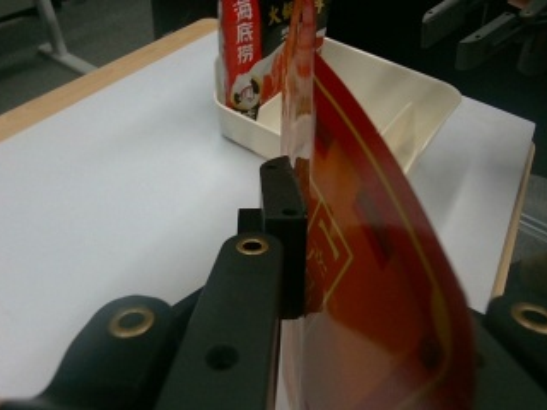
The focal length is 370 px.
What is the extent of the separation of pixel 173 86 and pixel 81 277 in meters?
0.303

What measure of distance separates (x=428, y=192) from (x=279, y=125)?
182 millimetres

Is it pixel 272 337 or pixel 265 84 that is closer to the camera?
pixel 272 337

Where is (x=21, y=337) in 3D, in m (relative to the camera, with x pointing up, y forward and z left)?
(-0.098, 0.269, 0.186)

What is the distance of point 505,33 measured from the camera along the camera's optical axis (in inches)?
10.14

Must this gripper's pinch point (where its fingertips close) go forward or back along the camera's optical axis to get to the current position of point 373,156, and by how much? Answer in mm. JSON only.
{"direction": "back", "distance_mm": 47}

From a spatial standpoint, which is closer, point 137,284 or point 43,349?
point 43,349

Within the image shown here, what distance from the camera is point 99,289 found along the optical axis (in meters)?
0.300

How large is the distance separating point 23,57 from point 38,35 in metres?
0.229

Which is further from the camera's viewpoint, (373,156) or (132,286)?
(132,286)

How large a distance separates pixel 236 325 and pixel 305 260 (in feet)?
0.114

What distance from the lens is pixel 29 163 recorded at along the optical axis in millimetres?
386

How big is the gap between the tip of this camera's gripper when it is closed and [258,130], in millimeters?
289

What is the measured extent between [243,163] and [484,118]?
35.3cm

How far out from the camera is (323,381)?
81mm

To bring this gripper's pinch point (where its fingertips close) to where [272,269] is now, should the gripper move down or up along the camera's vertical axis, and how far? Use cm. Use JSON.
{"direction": "down", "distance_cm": 1.7}

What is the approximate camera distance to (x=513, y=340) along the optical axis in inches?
2.27

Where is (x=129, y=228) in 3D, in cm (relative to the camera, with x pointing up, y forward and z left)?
(-2.2, 34.3, 13.5)

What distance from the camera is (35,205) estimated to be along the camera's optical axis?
0.350 meters

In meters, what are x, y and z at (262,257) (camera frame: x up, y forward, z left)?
(-0.011, 0.075, 0.002)

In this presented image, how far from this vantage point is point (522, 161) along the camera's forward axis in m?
0.464

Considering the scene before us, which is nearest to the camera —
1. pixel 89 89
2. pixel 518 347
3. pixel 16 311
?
pixel 518 347

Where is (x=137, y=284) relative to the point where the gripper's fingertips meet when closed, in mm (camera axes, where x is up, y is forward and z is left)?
(-71, 199, 116)

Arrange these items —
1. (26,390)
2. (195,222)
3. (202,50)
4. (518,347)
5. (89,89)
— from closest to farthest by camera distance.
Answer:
(518,347) < (26,390) < (195,222) < (89,89) < (202,50)

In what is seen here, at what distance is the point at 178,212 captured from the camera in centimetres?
36.1

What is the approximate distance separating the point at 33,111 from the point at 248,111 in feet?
0.933

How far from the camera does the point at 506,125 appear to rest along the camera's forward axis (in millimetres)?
516
